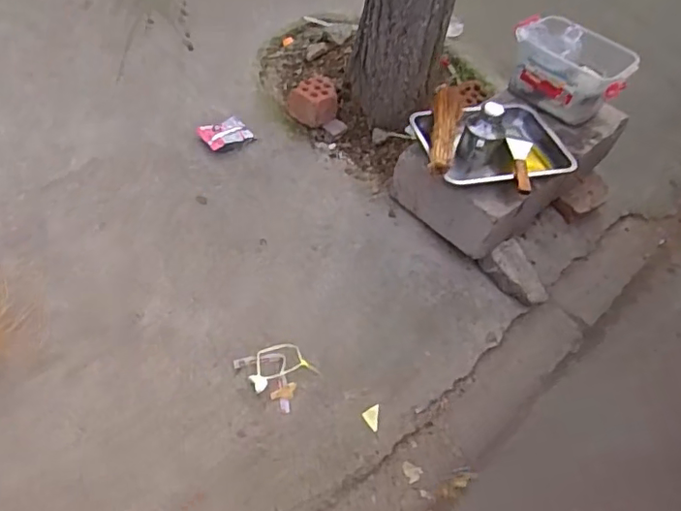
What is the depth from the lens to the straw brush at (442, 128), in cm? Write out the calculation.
Opposite edges: (448, 84), (442, 172)
True span across the line of sight ≈ 20.7 cm
Span in pixels = √((448 − 442)² + (172 − 84)²) = 88 px
Focal length ≈ 560 px
Distance from the camera = focal length × true span ÷ span in pixels = 560 × 20.7 ÷ 88 = 131.7 cm
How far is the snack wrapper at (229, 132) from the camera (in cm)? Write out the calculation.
Opposite edges: (201, 141), (247, 127)
True span across the line of sight ≈ 12.7 cm
Span in pixels = √((247 − 201)² + (141 − 127)²) = 48 px
Distance from the camera = focal length × true span ÷ span in pixels = 560 × 12.7 ÷ 48 = 148.2 cm
